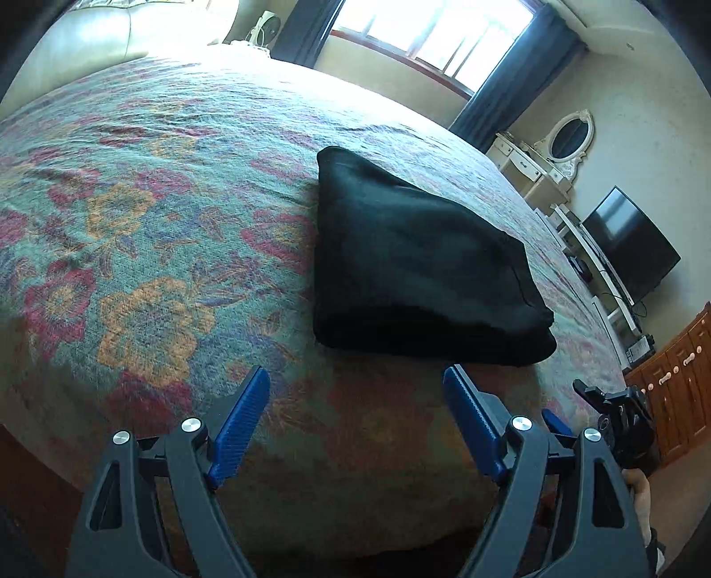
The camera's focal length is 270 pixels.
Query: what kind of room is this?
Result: it's a bedroom, seen from over a bed.
Query: what depth is the black fabric pants at <417, 267> at
Use mm. Leave out the unit.
Result: 215
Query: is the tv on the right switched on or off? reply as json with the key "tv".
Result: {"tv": "off"}
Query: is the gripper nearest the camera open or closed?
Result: it's open
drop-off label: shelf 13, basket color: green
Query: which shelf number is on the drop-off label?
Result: shelf 13
